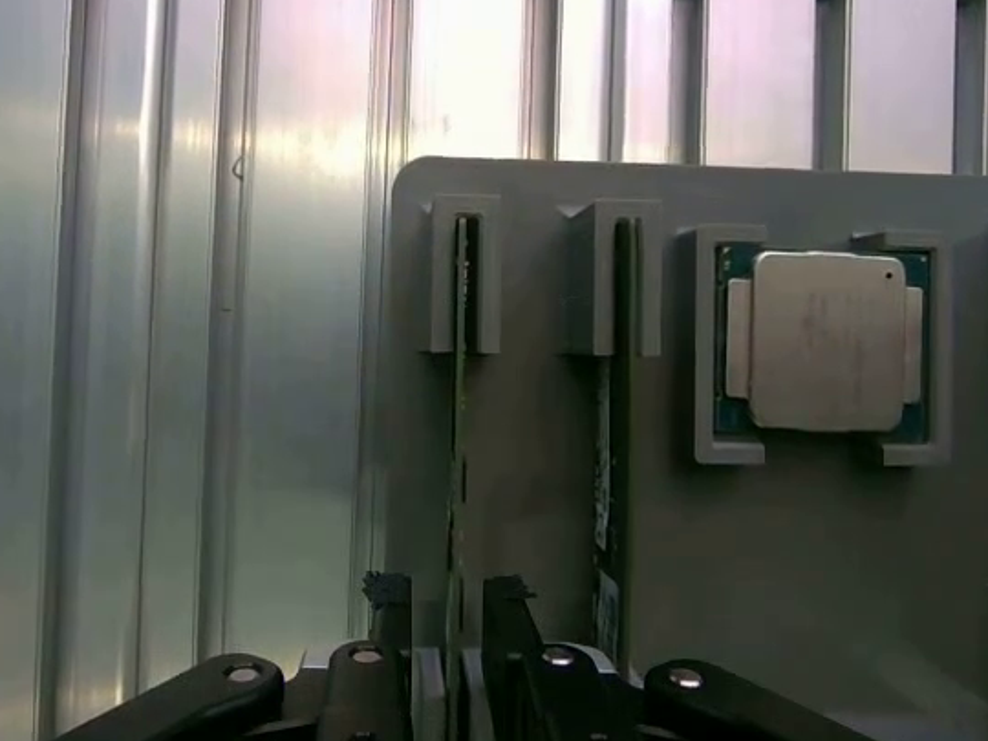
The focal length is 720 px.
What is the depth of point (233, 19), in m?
0.191
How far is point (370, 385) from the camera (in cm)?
18.8
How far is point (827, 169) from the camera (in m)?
0.196
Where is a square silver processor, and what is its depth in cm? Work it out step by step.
Location: (826, 372)
Edge pixels: (826, 431), (830, 253)
Span in the image = sqrt((830 - 826)^2 + (431 - 253)^2) = 178 px
Physical span ≈ 4.3 cm
Depth = focal length * physical span / span in the image = 720 * 4.3 / 178 = 17.4 cm
